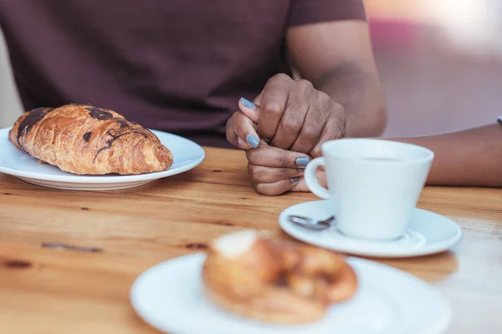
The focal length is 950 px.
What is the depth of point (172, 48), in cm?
132.7
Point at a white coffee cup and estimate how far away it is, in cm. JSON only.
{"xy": [371, 185], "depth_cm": 76.1}
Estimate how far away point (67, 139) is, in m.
0.965
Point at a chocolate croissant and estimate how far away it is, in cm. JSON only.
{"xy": [89, 141], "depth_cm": 95.9}
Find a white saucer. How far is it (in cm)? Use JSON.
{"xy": [407, 245], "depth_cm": 76.9}
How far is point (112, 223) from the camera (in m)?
0.826
